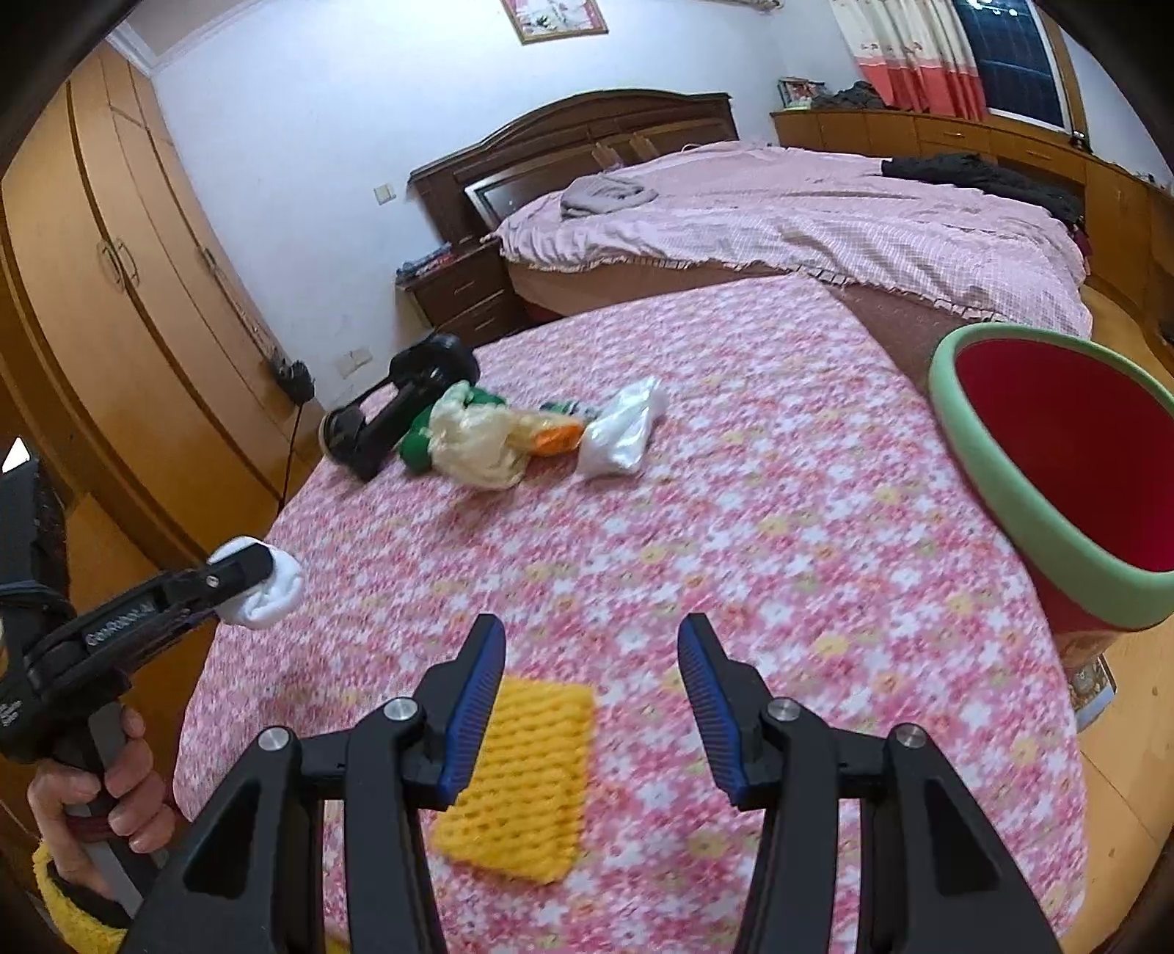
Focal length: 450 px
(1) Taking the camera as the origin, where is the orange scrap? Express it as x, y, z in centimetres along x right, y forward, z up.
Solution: (-1.8, 26.5, 4.3)
